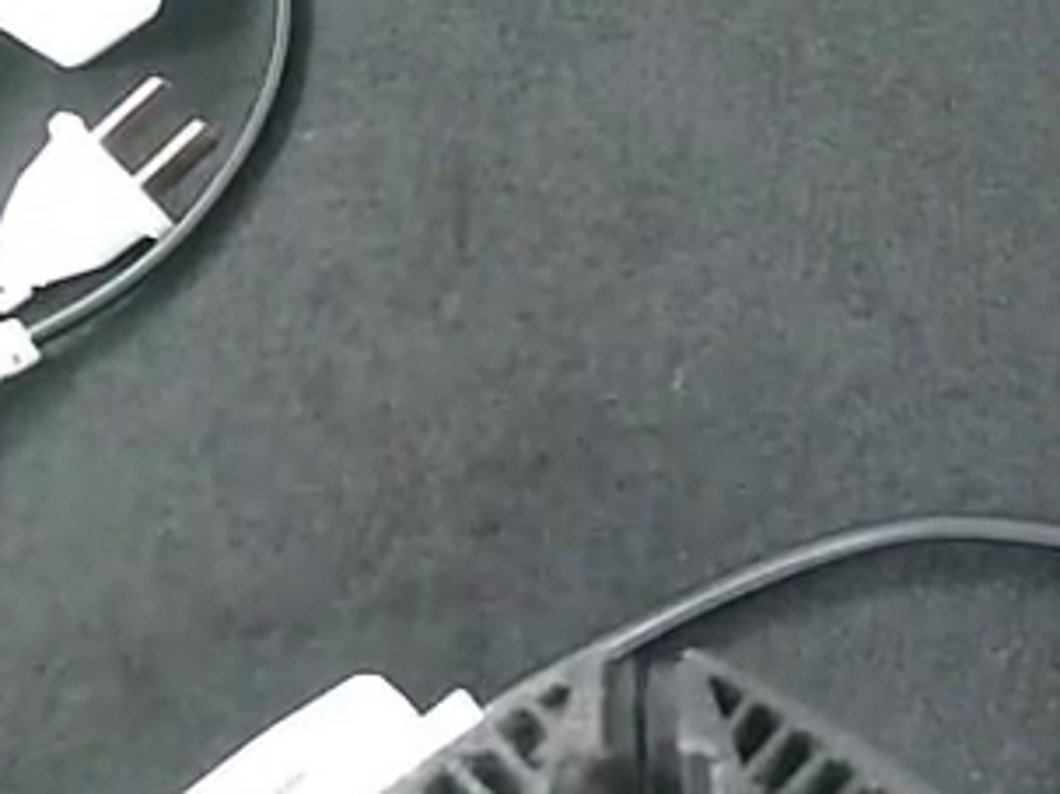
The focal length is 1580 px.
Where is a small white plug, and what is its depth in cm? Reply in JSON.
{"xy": [78, 211], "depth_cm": 25.5}
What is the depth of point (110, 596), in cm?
24.0
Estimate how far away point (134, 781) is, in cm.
22.9
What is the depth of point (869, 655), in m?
0.223
